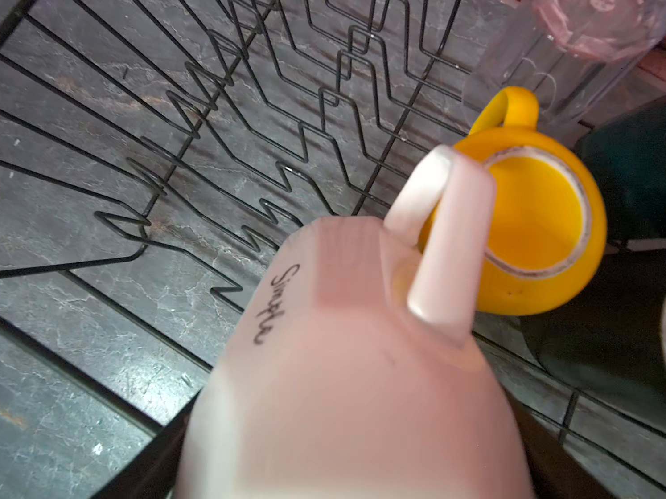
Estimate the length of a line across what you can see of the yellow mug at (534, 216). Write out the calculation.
True size ≈ 10.5 cm
Edge pixels: (516, 86), (548, 309)
Size in pixels = √((548 − 516)² + (309 − 86)²) = 225 px
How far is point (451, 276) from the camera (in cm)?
6.9
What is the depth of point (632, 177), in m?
0.170
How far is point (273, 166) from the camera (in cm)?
25.9
